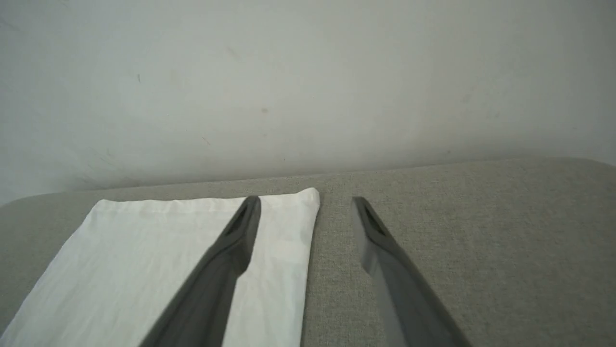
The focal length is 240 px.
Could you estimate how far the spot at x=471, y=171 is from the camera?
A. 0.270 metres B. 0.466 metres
A
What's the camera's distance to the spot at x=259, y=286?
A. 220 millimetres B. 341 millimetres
A
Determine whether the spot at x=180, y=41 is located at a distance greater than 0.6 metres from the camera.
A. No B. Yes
A
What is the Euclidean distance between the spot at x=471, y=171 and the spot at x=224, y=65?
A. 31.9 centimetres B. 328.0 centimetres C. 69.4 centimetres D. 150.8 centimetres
A
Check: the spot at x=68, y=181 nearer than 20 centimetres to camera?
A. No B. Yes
A
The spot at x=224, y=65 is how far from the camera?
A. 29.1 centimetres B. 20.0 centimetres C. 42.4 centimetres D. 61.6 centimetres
A
